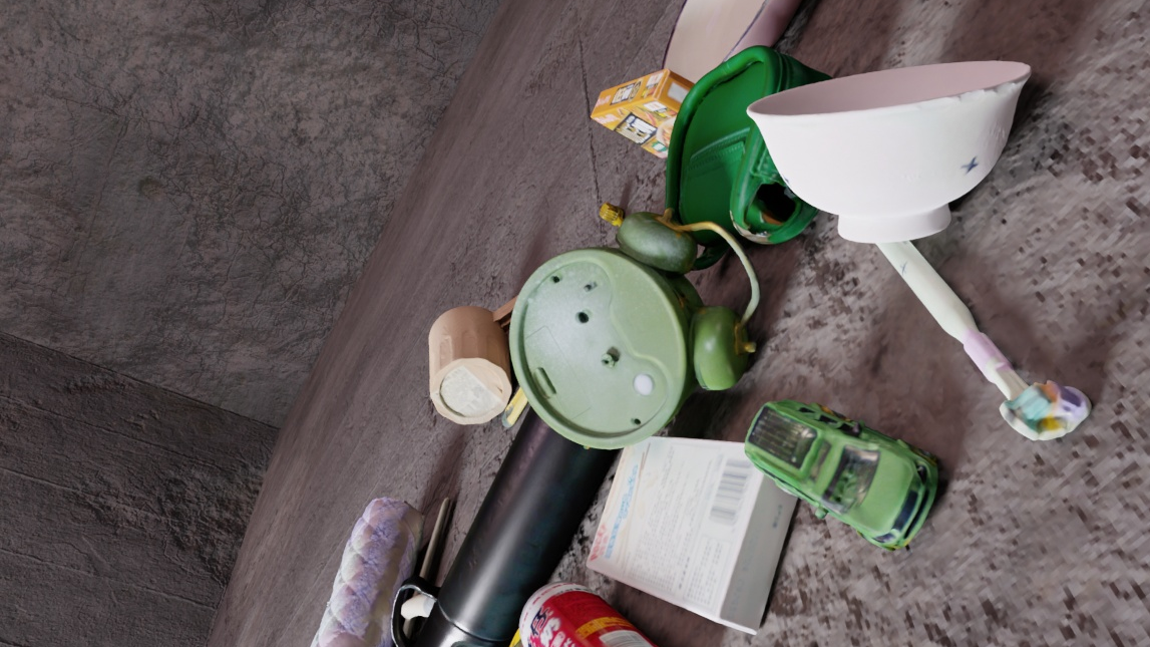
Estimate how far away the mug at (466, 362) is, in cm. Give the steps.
Edge pixels: (471, 306), (471, 424)
True span ~ 12.1 cm
Span in pixels = 424 - 306 = 118 px
Focal length ~ 920 px
Depth = focal length * true span / span in pixels = 920 * 12.1 / 118 = 94.3 cm
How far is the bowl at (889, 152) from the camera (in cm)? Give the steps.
Edge pixels: (748, 115), (1030, 74)
True span ~ 12.7 cm
Span in pixels = sqrt((1030 - 748)**2 + (115 - 74)**2) = 285 px
Depth = focal length * true span / span in pixels = 920 * 12.7 / 285 = 41.0 cm
